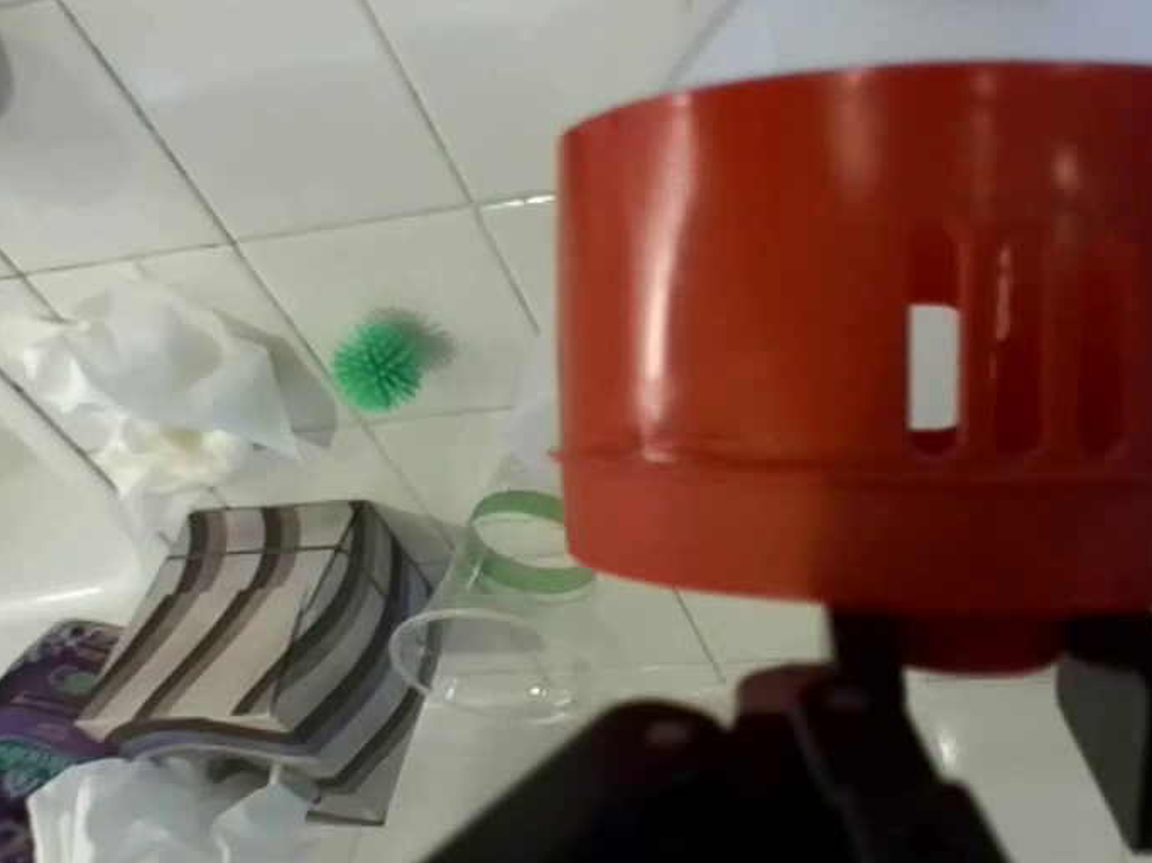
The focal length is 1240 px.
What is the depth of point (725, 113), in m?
0.14
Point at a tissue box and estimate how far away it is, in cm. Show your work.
Location: (247, 674)
Endpoints: (236, 755), (316, 504)
Size in the image = √((316 − 236)² + (755 − 504)²) = 263 px
Physical size ≈ 13.4 cm
Distance from the camera = focal length × physical size ÷ size in the image = 1240 × 13.4 ÷ 263 = 63.2 cm
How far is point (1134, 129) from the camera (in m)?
0.13
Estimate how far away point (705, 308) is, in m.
0.14
